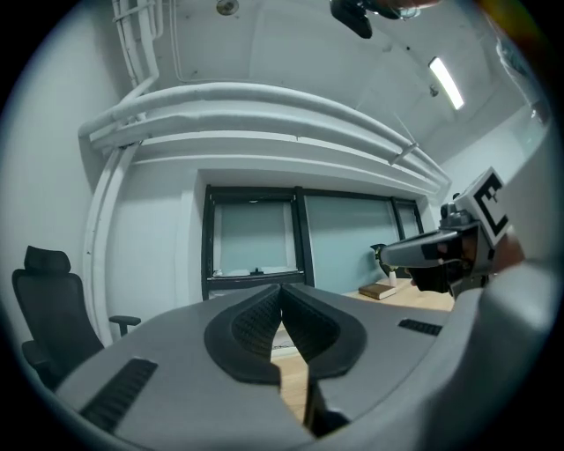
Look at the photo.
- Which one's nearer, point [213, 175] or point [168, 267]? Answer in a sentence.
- Pretty sure it's point [168, 267].
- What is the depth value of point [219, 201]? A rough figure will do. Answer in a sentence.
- It's roughly 118 cm from the lens.
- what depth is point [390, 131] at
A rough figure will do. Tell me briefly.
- Roughly 86 cm.
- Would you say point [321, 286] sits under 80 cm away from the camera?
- No.
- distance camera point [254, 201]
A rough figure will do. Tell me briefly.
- Maybe 127 cm.
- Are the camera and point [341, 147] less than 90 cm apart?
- No.
